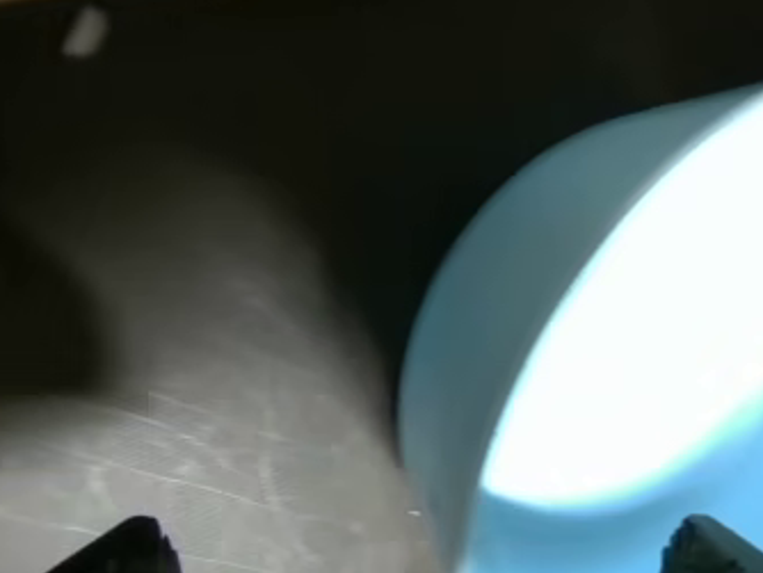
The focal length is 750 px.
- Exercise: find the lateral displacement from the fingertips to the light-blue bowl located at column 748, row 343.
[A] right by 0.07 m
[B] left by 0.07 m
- A
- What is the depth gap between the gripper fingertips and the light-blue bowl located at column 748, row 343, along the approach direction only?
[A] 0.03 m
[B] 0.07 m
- B
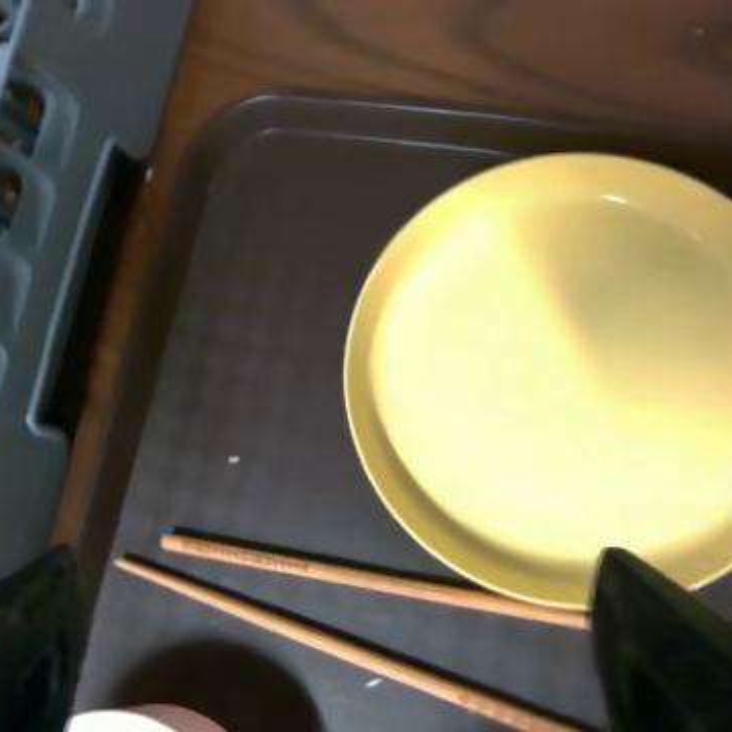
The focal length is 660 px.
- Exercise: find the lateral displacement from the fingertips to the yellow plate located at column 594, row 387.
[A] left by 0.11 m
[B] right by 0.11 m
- B
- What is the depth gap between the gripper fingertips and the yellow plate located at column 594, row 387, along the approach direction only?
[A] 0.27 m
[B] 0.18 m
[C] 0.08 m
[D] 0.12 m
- B
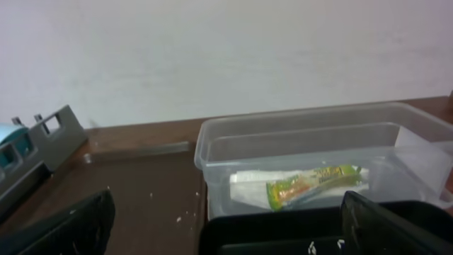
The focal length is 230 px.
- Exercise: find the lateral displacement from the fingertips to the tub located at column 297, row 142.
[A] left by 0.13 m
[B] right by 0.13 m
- B
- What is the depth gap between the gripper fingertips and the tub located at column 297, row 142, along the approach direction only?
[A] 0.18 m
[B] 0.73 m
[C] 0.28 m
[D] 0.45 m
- C
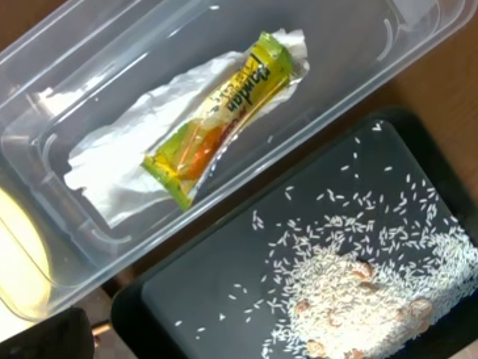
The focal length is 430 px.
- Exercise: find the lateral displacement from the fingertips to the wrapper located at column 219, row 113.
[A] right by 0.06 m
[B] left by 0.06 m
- B
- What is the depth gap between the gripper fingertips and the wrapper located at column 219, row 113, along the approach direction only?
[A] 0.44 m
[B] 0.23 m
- B
